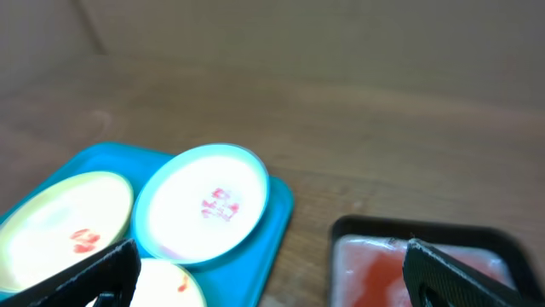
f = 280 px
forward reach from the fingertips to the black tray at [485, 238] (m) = 0.153
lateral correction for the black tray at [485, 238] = right
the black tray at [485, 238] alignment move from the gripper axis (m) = right by 0.225, then down by 0.130
